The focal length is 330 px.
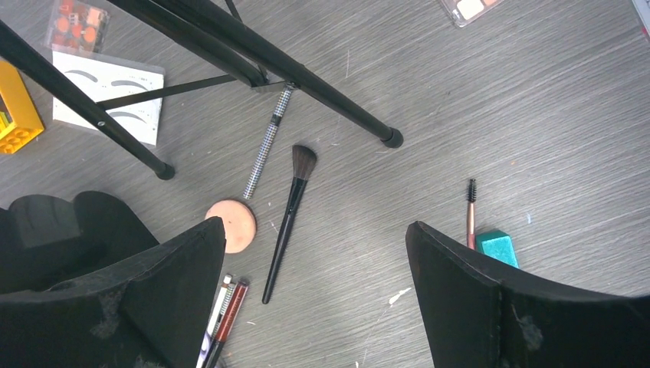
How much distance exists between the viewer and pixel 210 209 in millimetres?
365

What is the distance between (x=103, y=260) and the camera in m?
0.34

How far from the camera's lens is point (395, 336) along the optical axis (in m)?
0.34

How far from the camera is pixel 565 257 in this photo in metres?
0.30

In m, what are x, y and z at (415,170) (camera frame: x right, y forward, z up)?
(0.093, 0.327, 0.017)

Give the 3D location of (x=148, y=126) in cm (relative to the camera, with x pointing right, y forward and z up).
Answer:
(-20.1, 38.4, 7.2)

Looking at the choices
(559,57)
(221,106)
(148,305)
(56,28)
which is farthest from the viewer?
(56,28)

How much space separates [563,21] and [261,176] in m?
0.32

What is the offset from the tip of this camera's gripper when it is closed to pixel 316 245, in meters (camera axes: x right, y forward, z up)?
(-0.001, 0.202, -0.043)

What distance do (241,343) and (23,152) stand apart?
0.38 m

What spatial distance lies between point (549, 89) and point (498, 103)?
0.04 meters

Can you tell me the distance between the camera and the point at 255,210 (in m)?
0.36

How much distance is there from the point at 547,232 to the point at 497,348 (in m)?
0.29

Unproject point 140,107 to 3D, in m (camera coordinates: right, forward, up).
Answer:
(-0.210, 0.383, 0.094)

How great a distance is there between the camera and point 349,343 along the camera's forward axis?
1.145 feet

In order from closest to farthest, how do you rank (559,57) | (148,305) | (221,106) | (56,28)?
(148,305)
(559,57)
(221,106)
(56,28)

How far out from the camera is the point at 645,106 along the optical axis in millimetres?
283

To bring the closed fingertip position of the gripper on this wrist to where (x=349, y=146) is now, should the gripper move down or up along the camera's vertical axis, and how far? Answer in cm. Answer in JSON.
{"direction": "up", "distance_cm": 6.1}

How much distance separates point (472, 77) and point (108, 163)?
0.42m

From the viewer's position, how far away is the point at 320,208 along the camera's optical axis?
34.9 cm

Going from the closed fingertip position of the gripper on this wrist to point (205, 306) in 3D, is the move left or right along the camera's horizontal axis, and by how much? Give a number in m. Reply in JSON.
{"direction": "left", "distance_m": 0.041}

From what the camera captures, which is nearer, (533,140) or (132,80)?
(533,140)

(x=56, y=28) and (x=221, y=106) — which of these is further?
(x=56, y=28)

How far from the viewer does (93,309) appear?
0.209 ft

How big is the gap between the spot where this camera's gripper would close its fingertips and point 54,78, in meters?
0.17

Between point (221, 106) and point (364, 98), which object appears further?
point (221, 106)

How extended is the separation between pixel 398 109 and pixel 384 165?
0.188ft
